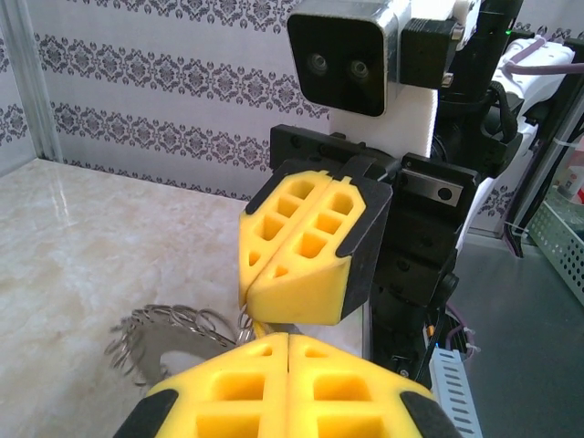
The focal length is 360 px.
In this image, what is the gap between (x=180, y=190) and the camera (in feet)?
2.39

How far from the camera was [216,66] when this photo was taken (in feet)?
2.19

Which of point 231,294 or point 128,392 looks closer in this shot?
point 128,392

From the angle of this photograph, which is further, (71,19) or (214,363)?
(71,19)

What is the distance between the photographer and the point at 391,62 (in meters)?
0.13

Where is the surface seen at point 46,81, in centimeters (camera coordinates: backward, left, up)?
(-74.9, 50.4, 29.6)

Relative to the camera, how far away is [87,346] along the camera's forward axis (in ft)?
1.35

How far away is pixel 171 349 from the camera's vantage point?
16.63 inches

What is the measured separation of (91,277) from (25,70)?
1.693 feet

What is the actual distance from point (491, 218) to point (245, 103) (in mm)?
539

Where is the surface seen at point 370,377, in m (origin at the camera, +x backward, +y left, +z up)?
(-0.070, -0.016, -0.030)

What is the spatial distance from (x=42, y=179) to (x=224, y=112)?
382 mm

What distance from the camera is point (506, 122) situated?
264 mm

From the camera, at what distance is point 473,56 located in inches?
7.46

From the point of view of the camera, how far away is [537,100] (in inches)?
14.82

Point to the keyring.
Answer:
(182, 318)

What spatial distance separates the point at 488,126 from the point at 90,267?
0.52 meters

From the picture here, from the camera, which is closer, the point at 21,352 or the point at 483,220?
the point at 21,352
